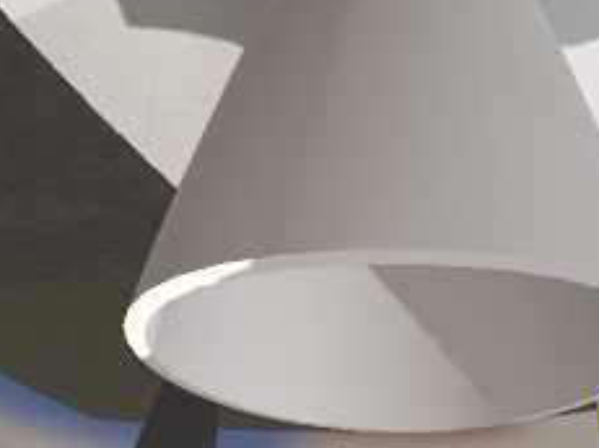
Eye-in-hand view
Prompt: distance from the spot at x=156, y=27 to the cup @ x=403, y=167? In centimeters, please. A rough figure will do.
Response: About 12 centimeters

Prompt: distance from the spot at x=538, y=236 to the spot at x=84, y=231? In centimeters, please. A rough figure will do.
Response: About 26 centimeters

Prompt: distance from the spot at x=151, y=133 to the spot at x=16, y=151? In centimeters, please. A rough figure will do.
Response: About 7 centimeters

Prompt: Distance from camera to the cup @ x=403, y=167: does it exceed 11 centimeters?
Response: No

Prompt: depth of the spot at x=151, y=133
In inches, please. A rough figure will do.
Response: About 8 inches

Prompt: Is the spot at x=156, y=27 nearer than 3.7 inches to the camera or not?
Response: No

